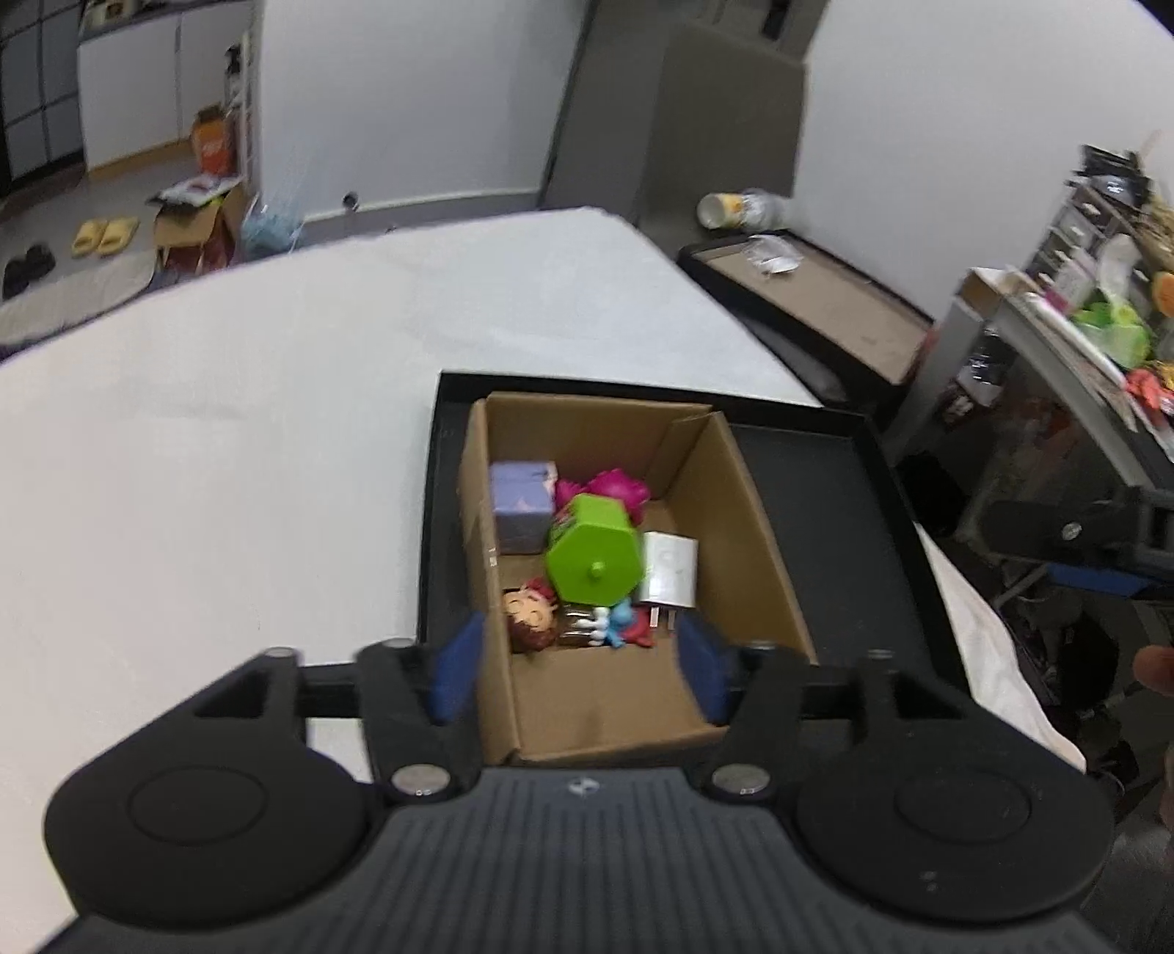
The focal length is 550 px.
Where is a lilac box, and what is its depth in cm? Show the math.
Location: (519, 505)
Opposite edges: (523, 461), (523, 554)
Span in pixels = 554 - 461 = 93 px
Real span ~ 5.5 cm
Distance from the camera = focal length * real span / span in pixels = 550 * 5.5 / 93 = 32.5 cm
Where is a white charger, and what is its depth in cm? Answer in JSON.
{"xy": [670, 573], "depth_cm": 32.0}
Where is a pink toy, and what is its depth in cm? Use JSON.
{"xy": [613, 486], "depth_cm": 33.4}
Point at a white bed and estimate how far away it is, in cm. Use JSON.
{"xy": [219, 439], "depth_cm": 33.9}
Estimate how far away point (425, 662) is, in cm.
9.5
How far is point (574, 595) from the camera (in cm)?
29.0
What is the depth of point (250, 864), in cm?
4.0
